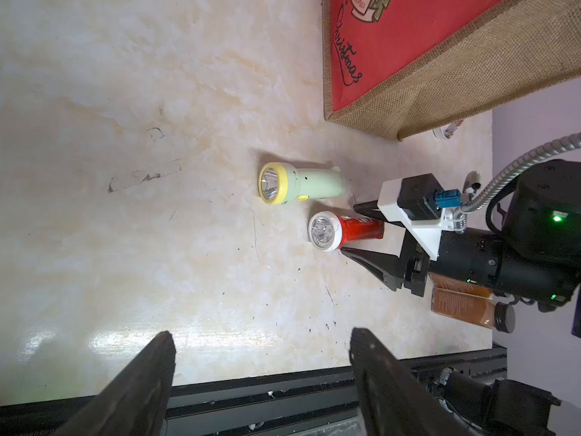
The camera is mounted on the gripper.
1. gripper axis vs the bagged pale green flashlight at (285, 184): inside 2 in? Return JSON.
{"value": true}
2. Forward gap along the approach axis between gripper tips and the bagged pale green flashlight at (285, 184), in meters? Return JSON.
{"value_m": 0.180}
